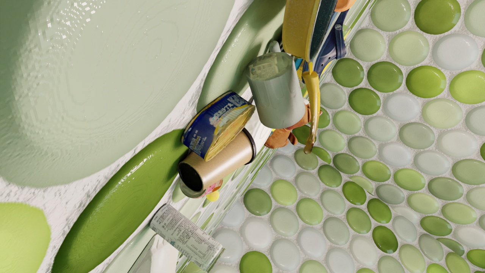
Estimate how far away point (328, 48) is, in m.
0.893
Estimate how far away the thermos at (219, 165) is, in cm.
62.1
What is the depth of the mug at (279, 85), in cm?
59.7
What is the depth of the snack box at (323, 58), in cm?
109.6
